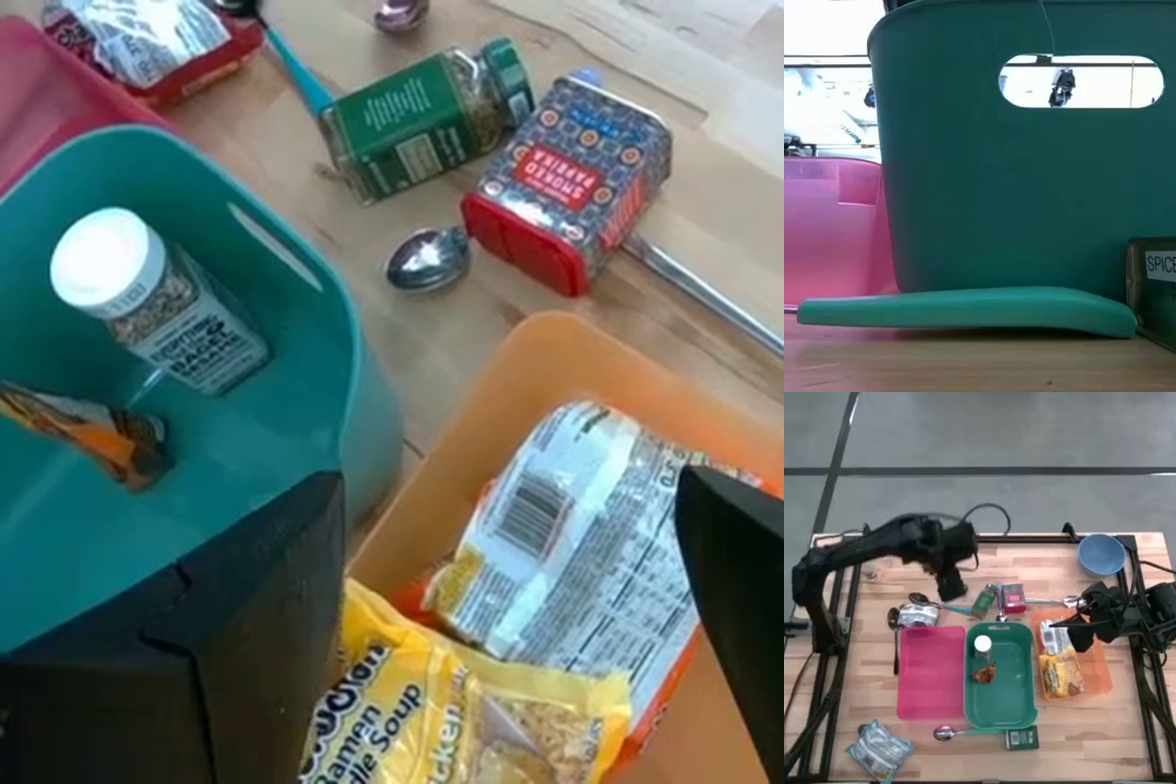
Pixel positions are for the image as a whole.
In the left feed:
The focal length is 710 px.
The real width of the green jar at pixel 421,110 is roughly 5.6 centimetres.
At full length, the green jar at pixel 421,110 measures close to 10.6 centimetres.
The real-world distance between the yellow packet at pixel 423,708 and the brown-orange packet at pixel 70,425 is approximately 18.6 centimetres.
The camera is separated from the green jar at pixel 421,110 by 35.5 centimetres.
